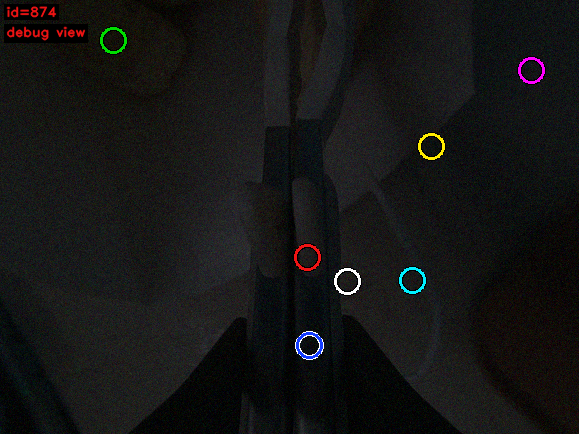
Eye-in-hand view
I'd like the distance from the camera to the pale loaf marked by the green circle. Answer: About 24.2 cm.
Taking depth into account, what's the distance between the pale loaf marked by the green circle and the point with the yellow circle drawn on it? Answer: Around 22.5 cm, point to point.
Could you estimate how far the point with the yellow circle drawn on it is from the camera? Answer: Roughly 22.1 cm.
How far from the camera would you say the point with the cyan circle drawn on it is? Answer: Roughly 21.0 cm from the viewpoint.
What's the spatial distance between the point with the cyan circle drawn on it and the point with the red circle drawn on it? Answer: My estimate is 14.2 cm.
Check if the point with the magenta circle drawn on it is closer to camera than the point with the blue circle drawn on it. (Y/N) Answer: N
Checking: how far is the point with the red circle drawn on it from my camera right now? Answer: The depth is 8.8 cm.
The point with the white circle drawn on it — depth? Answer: 21.9 cm, roughly.
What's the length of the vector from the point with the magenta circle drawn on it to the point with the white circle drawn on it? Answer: Just about 17.1 cm.
